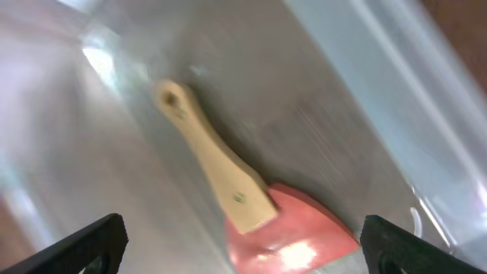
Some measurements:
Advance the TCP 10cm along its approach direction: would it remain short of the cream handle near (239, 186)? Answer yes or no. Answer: no
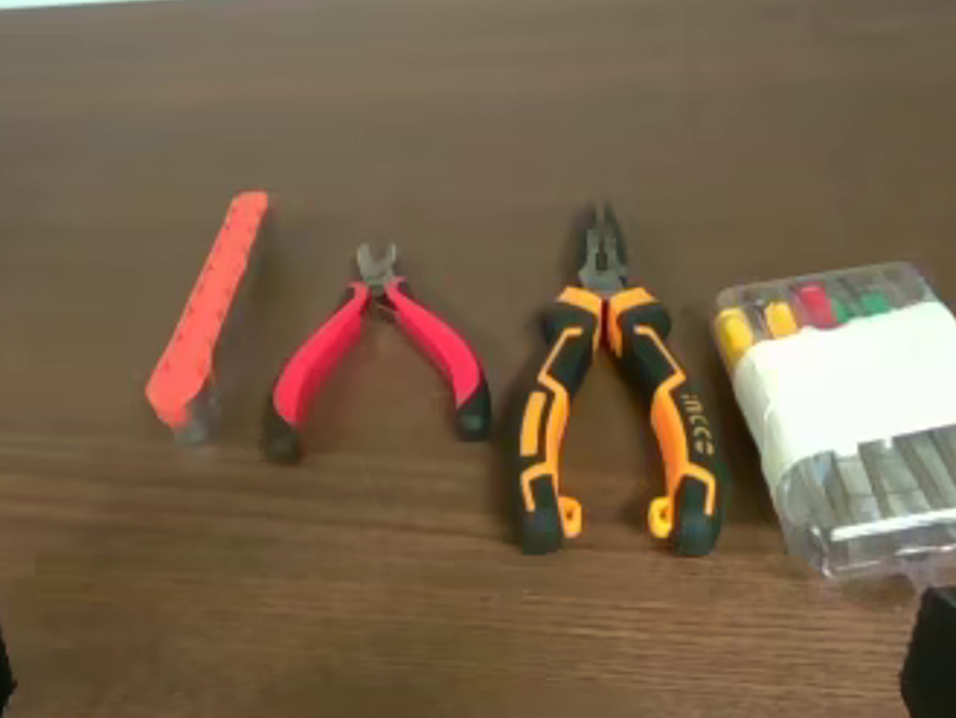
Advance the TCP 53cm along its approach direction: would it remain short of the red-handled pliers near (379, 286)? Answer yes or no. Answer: no
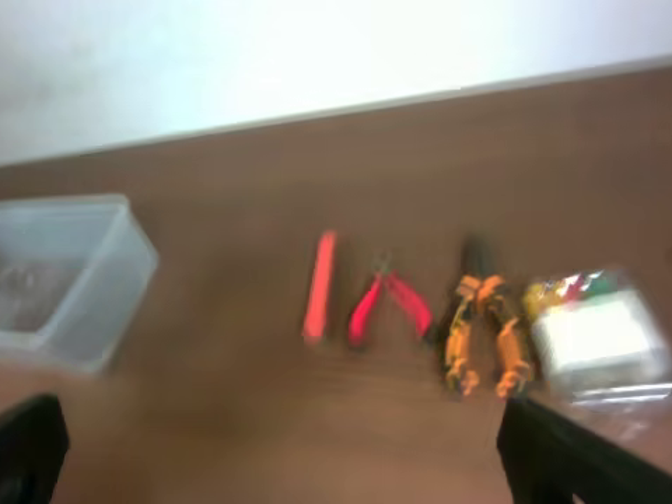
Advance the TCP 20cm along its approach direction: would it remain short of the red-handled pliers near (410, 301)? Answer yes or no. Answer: yes
